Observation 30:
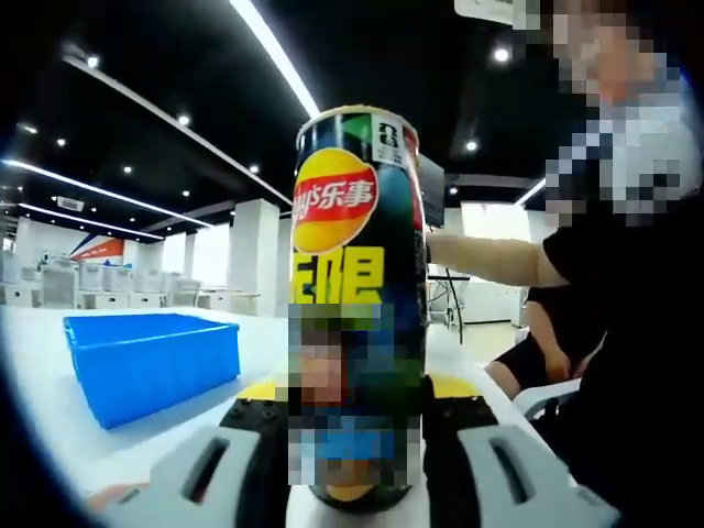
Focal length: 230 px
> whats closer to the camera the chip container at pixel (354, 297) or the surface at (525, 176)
the chip container at pixel (354, 297)
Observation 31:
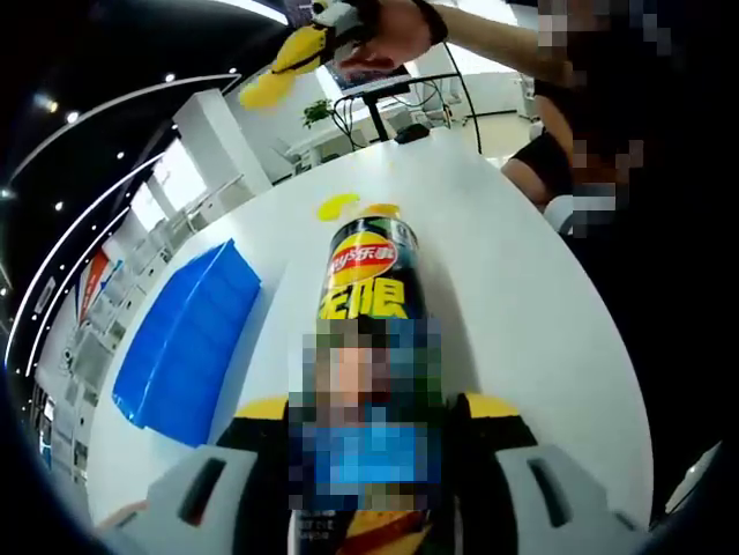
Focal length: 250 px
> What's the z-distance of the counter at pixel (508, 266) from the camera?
0.6 feet
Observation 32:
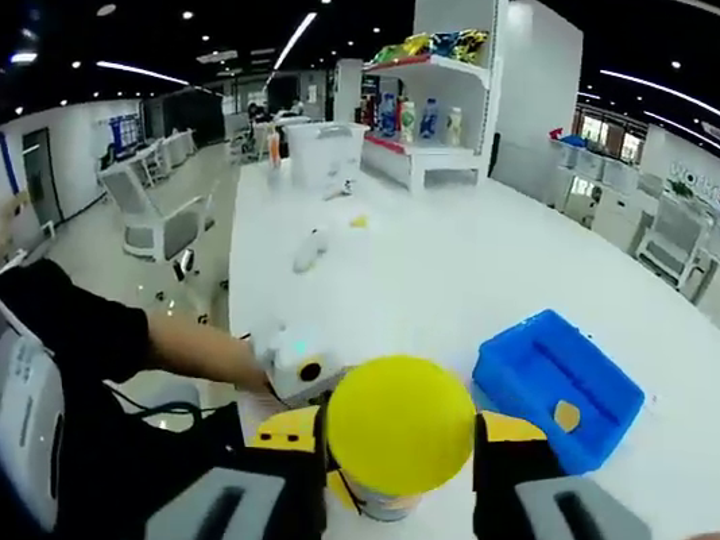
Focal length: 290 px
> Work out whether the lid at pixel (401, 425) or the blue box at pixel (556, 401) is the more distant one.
the blue box
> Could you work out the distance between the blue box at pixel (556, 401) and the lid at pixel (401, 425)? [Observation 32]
1.2 feet
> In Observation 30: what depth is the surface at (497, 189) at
12.8 feet
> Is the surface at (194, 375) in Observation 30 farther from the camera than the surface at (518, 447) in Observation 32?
yep
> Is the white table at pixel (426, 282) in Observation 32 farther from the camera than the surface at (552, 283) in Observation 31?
yep
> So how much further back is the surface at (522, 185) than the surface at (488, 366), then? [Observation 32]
7.2 feet
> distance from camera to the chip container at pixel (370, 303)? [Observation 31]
0.4 feet
